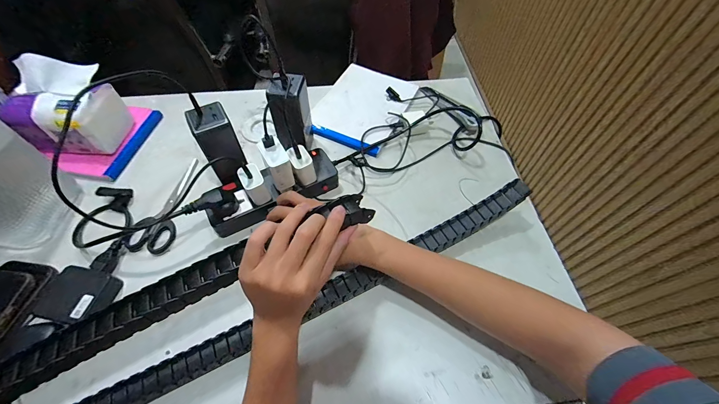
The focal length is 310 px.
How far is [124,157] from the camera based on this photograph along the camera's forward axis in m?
0.535

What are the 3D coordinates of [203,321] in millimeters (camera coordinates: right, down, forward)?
(-201, 154, 394)

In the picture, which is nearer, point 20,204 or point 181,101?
point 20,204

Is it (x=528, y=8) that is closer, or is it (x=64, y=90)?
(x=64, y=90)

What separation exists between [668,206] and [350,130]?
3.078 ft

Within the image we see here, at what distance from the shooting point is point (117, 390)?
0.332 m

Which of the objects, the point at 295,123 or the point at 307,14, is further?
the point at 307,14

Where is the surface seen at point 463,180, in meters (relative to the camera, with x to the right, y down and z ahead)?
(0.178, -0.037, 0.524)

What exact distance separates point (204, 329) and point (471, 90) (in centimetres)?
65.4

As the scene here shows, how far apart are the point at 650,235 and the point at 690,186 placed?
0.203 meters

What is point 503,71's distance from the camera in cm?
188.1

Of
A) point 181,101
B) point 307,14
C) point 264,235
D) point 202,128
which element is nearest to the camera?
point 264,235

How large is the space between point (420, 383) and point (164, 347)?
30.8 cm

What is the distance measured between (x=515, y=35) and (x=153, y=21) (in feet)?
5.702

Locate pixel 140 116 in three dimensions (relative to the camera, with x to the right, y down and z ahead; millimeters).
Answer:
(-412, -160, 576)

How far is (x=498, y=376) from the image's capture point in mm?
360

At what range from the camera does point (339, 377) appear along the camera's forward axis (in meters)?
0.354

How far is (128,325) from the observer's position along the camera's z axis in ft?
1.192

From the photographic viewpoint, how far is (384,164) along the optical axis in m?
0.529

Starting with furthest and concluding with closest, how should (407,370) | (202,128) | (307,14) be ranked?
(307,14), (202,128), (407,370)

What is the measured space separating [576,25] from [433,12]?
89.5 centimetres

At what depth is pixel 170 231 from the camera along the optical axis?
1.485 ft

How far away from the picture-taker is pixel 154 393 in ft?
1.089
